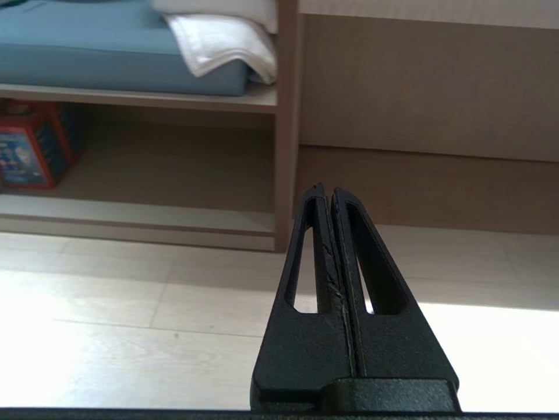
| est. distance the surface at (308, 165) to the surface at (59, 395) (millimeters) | 922 |
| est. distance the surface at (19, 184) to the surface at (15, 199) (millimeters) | 54 |
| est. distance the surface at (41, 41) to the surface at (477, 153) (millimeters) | 1335 |
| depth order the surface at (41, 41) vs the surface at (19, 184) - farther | surface at (19, 184) |
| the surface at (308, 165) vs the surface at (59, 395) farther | surface at (308, 165) |
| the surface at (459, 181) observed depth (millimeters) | 1244 |
